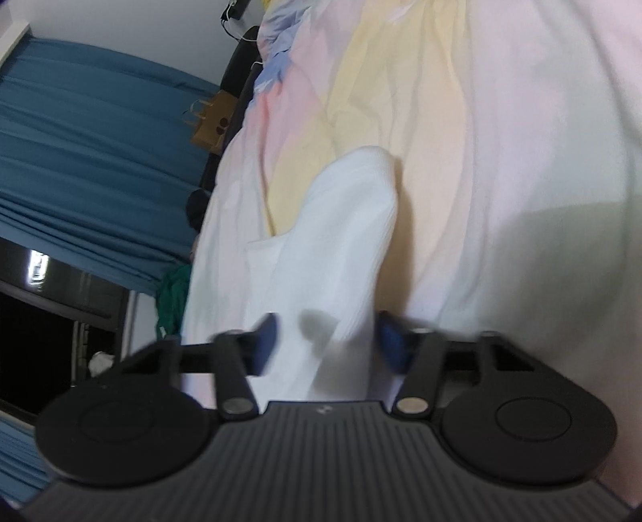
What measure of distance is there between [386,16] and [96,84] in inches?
76.31

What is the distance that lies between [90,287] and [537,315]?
192.7cm

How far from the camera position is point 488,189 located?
11.4 centimetres

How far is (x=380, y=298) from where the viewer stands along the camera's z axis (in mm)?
149

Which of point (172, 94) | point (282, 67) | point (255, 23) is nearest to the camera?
point (282, 67)

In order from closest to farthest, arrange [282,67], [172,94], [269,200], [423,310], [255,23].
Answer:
1. [423,310]
2. [269,200]
3. [282,67]
4. [255,23]
5. [172,94]

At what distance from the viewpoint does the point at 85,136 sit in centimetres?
118.4

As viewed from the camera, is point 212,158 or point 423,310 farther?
point 212,158

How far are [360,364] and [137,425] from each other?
0.09m

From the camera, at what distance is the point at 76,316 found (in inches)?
49.39

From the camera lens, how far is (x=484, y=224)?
0.11 metres

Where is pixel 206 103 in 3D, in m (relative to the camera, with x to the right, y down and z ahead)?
(-0.627, -0.760, 1.317)

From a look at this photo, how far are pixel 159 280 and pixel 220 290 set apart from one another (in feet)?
4.09

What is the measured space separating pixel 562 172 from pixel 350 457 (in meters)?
0.11

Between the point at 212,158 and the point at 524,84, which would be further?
the point at 212,158

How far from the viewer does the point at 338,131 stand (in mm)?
242

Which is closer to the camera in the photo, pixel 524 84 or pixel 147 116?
pixel 524 84

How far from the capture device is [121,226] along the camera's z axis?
4.276 ft

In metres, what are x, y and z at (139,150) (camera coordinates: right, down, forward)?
(-1.056, -0.562, 1.370)

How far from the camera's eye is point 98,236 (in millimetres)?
1215

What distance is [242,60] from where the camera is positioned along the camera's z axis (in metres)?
1.19

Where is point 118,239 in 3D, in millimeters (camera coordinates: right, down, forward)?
(-1091, -62, 1282)

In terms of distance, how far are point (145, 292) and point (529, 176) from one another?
1641 mm
